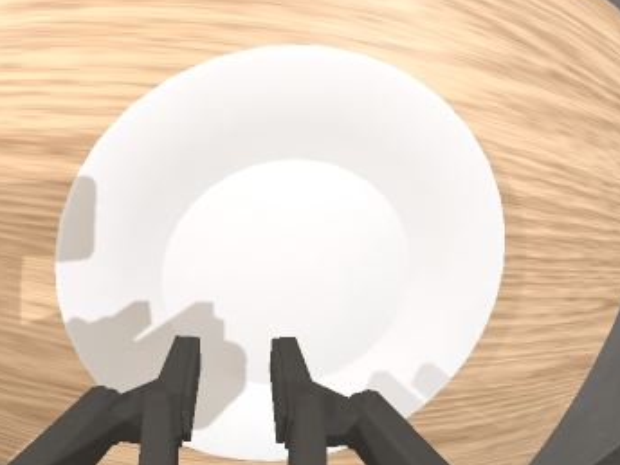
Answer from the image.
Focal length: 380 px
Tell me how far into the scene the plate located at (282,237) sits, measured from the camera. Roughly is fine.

I'd estimate 17 cm.

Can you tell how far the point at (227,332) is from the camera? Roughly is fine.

Somewhere near 18 cm.

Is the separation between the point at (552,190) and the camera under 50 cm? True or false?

True

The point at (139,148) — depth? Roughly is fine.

Around 13 cm.

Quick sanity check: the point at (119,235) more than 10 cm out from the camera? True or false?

True

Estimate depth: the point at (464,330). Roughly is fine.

That's 19 cm.

